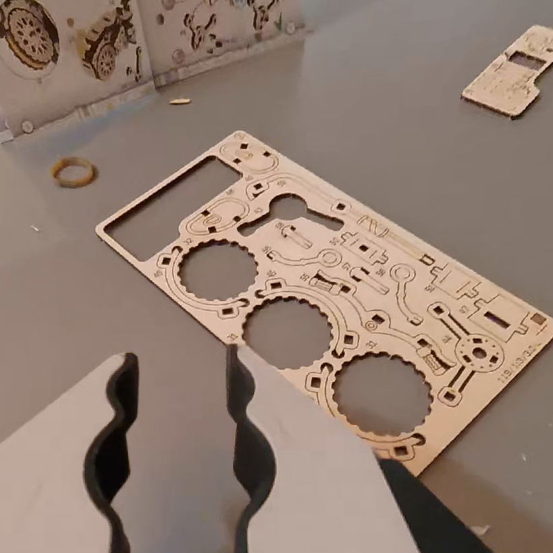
**The spot at (34, 523) or the spot at (31, 426), farther from camera?**
The spot at (31, 426) is the farther one.

**how far is the spot at (438, 481) from the spot at (362, 98) in real life**
197 mm or so.

**Depth to the spot at (438, 481), please.**
Estimated at 176 mm.

**Is the spot at (362, 98) more in the foreground than the spot at (276, 473)? Answer yes or no.**
No.

